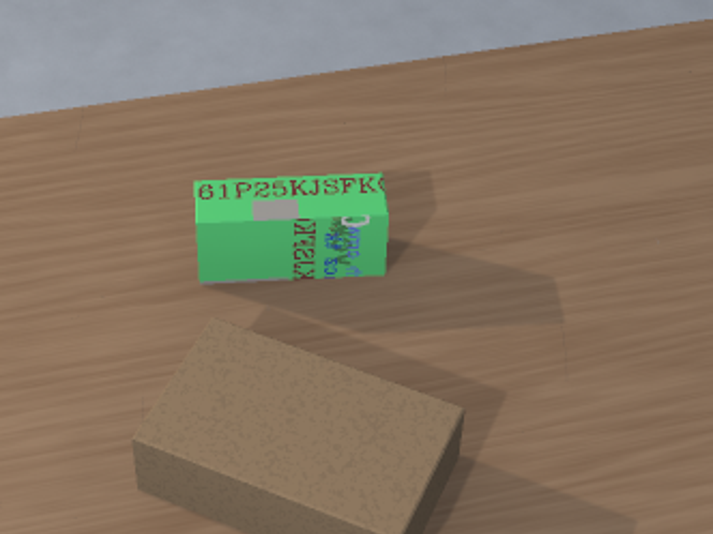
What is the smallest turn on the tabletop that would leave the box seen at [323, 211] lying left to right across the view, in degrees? 5
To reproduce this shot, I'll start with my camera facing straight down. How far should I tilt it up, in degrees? 42
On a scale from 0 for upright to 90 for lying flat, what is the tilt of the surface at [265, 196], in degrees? 90
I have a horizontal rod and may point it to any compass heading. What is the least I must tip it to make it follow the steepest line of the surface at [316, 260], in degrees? 90
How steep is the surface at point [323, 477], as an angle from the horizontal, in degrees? 0
